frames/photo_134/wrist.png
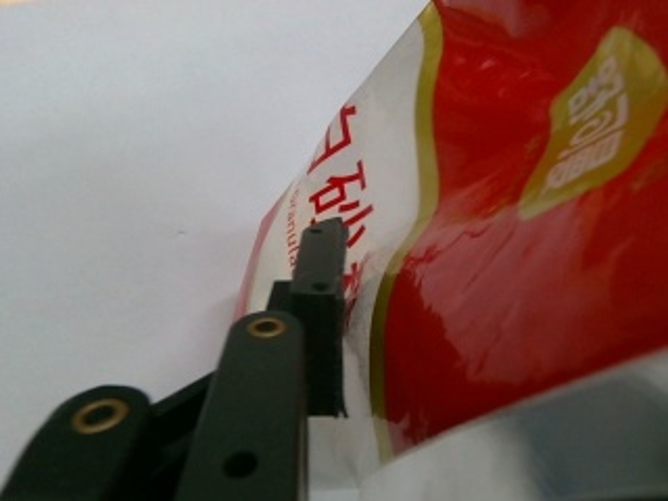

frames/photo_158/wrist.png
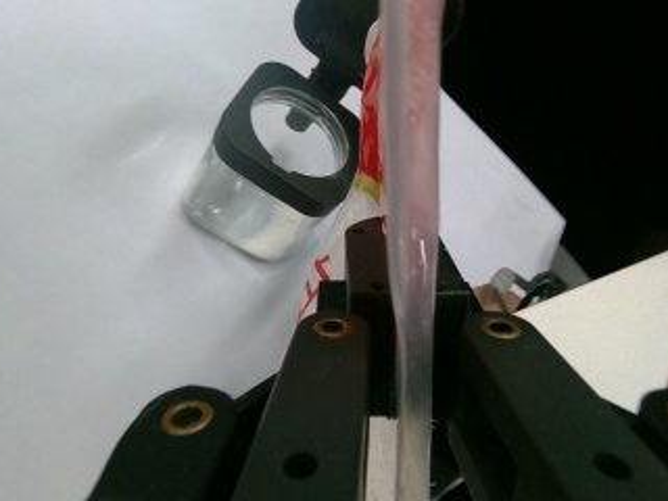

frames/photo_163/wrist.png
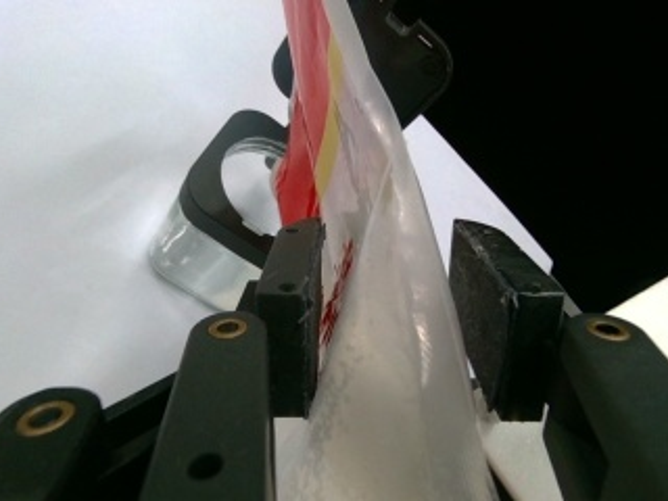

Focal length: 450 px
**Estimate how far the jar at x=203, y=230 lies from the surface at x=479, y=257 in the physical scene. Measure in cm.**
roughly 14.0cm

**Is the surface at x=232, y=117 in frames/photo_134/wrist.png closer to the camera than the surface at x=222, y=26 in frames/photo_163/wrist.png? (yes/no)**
yes

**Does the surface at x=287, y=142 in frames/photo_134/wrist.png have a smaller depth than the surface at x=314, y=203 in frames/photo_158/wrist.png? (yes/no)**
no

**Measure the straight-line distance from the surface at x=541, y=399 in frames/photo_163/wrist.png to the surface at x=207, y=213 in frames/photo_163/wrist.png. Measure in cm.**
roughly 15.2cm

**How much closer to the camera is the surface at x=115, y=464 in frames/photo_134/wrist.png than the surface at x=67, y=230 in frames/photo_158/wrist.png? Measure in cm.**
18.6cm

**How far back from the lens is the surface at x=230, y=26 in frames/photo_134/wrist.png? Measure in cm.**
roughly 29.4cm

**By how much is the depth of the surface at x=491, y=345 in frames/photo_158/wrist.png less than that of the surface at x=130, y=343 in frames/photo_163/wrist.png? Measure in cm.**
16.4cm

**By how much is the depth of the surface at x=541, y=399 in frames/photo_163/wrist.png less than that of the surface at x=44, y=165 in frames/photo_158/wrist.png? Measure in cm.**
16.6cm

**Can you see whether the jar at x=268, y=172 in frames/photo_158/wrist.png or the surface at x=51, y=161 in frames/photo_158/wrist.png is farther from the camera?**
the surface at x=51, y=161 in frames/photo_158/wrist.png

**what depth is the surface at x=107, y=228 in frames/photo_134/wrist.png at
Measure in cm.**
roughly 20.6cm

